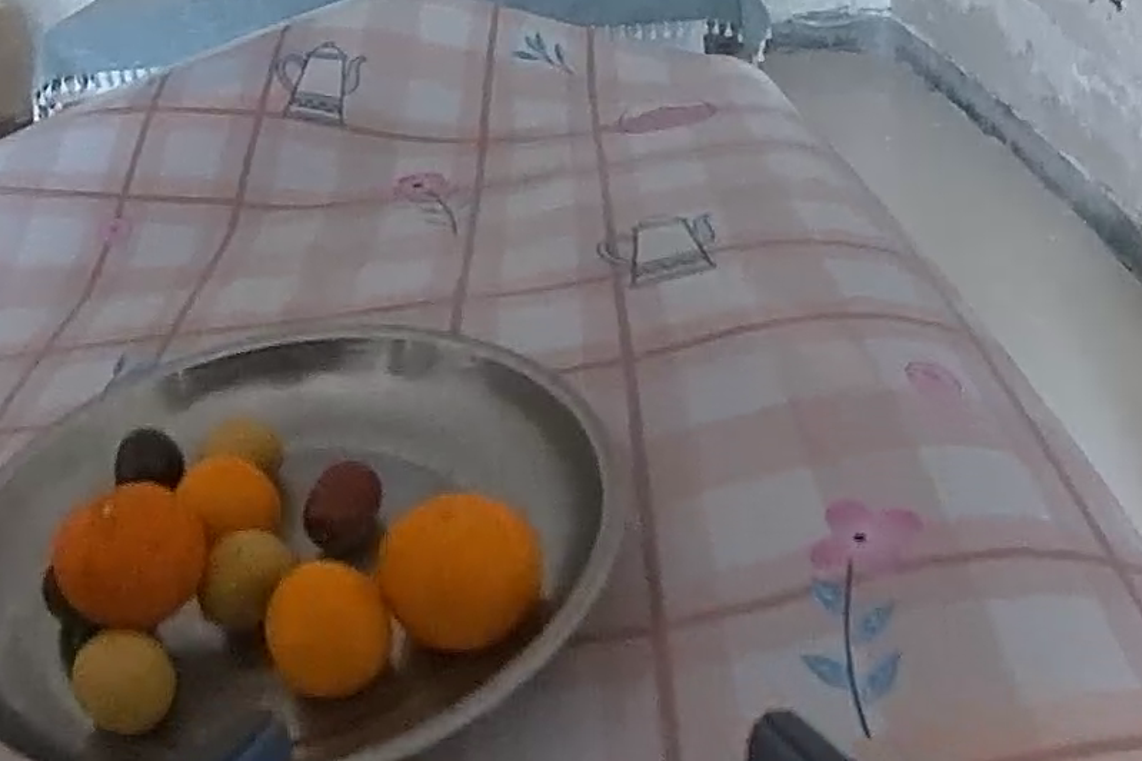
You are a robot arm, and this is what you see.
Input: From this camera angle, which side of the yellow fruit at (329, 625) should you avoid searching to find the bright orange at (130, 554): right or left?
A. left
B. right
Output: B.
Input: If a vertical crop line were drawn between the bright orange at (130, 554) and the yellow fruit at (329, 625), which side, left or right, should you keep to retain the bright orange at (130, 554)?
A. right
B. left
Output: B.
